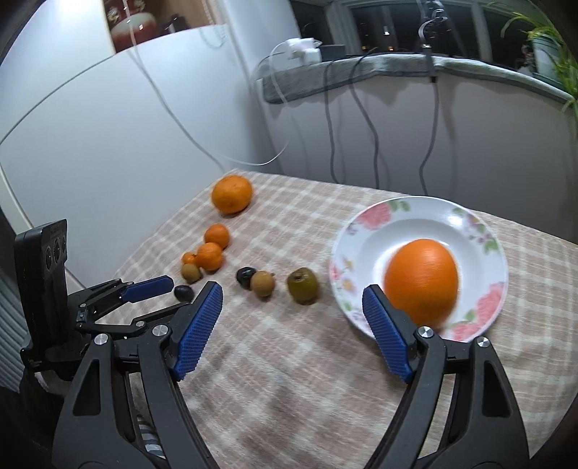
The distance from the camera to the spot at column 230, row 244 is 0.319 meters.
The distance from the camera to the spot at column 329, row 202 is 0.327 meters.
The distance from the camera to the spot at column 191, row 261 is 0.288 meters.
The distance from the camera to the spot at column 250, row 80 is 0.507 meters.
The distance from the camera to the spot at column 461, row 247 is 0.184 meters.
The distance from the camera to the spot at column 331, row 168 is 0.575 meters.
